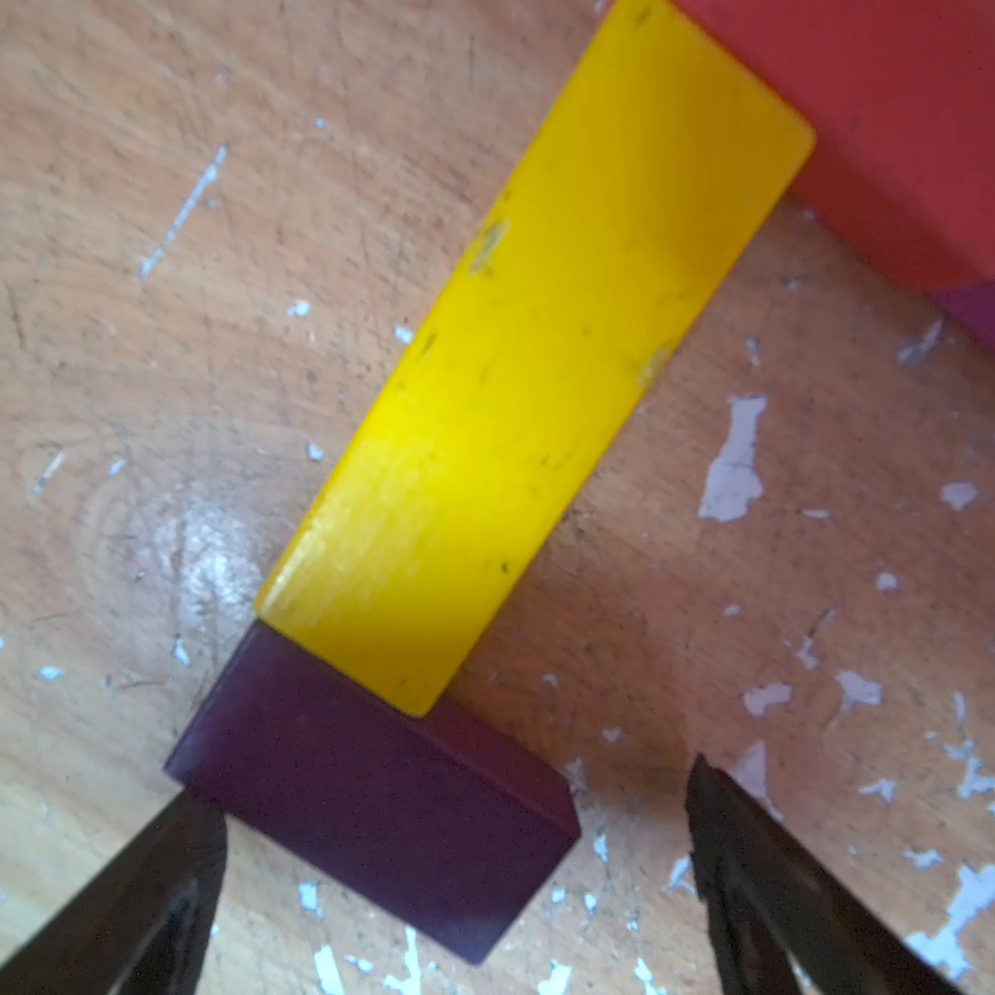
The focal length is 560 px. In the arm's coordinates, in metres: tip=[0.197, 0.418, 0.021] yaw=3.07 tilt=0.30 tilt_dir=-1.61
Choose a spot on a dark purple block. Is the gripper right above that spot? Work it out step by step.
Dark purple block: at (368, 818)
Where the gripper would land: (461, 806)
Offset right in the picture ≈ -0.015 m
Offset up in the picture ≈ 0.003 m
Picture right, in the arm's axes = (cos(yaw), sin(yaw)) = (cos(3.07), sin(3.07)) = (-0.997, 0.072)
Picture up, in the arm's axes = (-sin(yaw), cos(yaw)) = (-0.072, -0.997)
Move = offset right × picture right + offset up × picture up = -0.015 × (-0.997, 0.072) + 0.003 × (-0.072, -0.997) = (0.015, -0.004) m
Goal = tip + move = (0.197, 0.418) + (0.015, -0.004) = (0.212, 0.414) m
Distance to move = √(0.015² + (-0.004)²) = 0.016 m
Lined up (within 0.02 m)? 0.016 < 0.02, so yes
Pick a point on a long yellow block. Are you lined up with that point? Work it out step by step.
Long yellow block: at (530, 379)
Where the gripper would land: (461, 806)
Offset right in the picture ≈ 0.008 m
Offset up in the picture ≈ 0.066 m
Picture right, in the arm's axes = (cos(yaw), sin(yaw)) = (cos(3.07), sin(3.07)) = (-0.997, 0.072)
Picture up, in the arm's axes = (-sin(yaw), cos(yaw)) = (-0.072, -0.997)
Move = offset right × picture right + offset up × picture up = 0.008 × (-0.997, 0.072) + 0.066 × (-0.072, -0.997) = (-0.013, -0.065) m
Goal = tip + move = (0.197, 0.418) + (-0.013, -0.065) = (0.184, 0.353) m
Distance to move = √((-0.013)² + (-0.065)²) = 0.066 m
Lined up (within 0.02 m)? 0.066 ≥ 0.02, so no
